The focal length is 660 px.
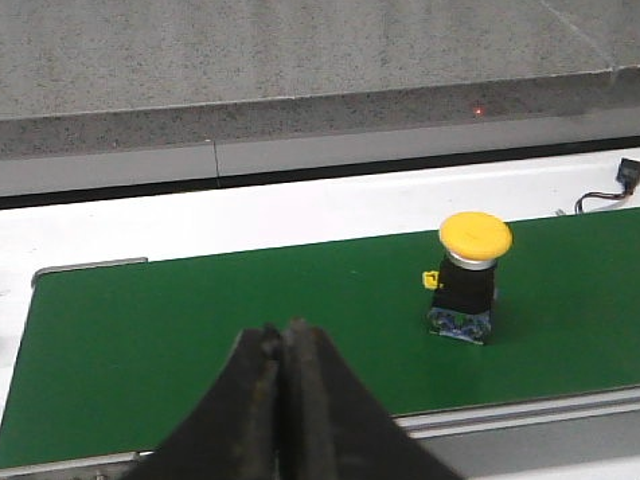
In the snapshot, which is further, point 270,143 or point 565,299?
point 270,143

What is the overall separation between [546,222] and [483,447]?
16.6 centimetres

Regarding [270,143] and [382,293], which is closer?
[382,293]

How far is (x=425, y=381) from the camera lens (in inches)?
14.95

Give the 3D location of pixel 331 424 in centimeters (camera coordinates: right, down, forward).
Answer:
(0.1, 2.3, 8.2)

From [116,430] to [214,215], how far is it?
0.28m

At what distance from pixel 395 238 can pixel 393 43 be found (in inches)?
11.04

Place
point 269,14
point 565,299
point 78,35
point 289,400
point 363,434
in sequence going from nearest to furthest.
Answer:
point 363,434 → point 289,400 → point 565,299 → point 78,35 → point 269,14

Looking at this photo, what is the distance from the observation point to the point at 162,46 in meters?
0.67

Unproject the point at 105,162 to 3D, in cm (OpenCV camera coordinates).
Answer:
(-20.1, -7.3, 60.7)

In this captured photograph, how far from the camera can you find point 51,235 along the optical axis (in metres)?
0.58

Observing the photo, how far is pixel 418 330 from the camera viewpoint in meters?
0.41

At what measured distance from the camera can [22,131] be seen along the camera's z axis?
1.843 feet

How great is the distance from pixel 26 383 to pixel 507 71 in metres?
0.48

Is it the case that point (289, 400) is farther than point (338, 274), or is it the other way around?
point (338, 274)

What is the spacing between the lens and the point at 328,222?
600mm

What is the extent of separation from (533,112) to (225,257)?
1.144ft

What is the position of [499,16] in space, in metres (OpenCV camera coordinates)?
(0.194, -0.242, 0.724)

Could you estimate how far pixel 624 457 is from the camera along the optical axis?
0.42 metres

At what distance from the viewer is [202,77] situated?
2.011 ft

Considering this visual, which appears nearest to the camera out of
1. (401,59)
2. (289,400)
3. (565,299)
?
(289,400)

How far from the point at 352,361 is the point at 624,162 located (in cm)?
40.0

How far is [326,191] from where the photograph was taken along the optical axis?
63.5cm
